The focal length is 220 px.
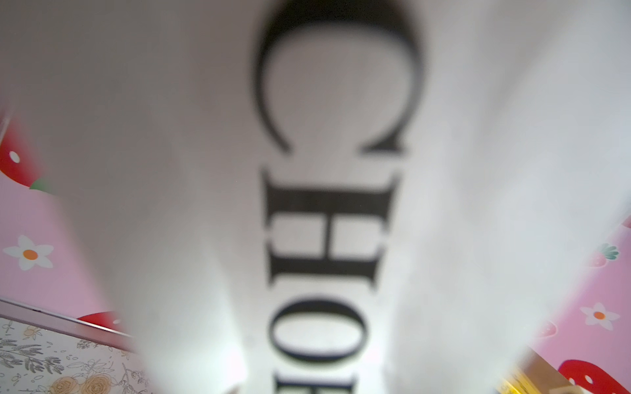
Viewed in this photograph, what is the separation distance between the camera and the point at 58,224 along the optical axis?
1.197 ft

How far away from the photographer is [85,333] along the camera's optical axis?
0.41 metres

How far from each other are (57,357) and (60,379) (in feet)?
0.11

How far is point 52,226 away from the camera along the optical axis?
363 mm

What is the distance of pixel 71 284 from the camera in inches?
15.82

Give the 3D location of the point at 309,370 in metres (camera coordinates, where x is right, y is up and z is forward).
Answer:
(0.001, -0.060, 0.087)

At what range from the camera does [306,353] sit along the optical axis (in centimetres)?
9.0

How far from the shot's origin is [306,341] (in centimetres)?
9.1

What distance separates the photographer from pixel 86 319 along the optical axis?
430mm

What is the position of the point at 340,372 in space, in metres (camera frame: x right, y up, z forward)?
(0.014, -0.065, 0.092)

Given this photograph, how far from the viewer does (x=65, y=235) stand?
1.227 feet

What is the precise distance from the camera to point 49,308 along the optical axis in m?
0.40

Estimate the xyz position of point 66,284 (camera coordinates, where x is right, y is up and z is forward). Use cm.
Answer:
(-43.6, -13.1, 39.9)
